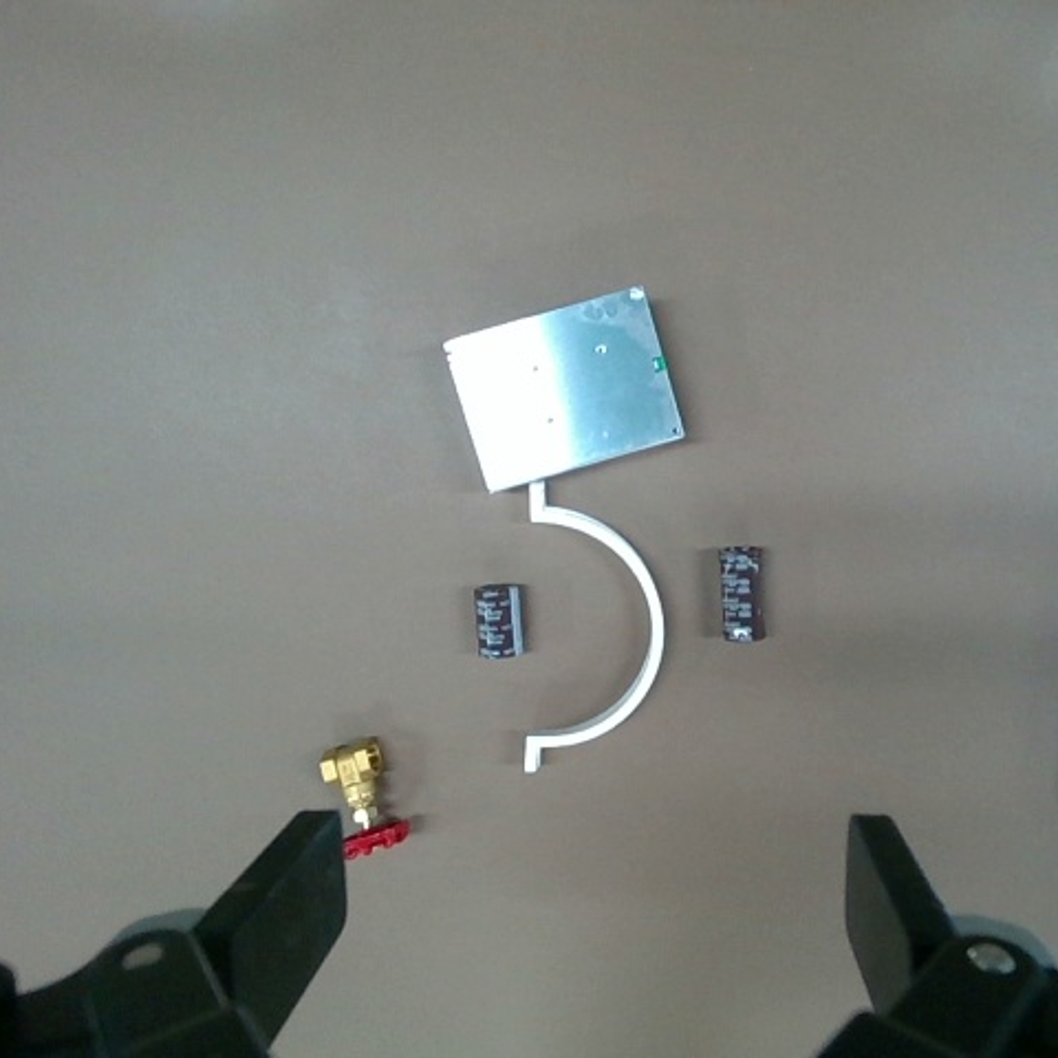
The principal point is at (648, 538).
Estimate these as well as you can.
[request] With axes x right, y down, z forward, give the vector in cm that goes from the camera to the white curved bracket.
[reply] (-6.5, -1.4, 56.2)
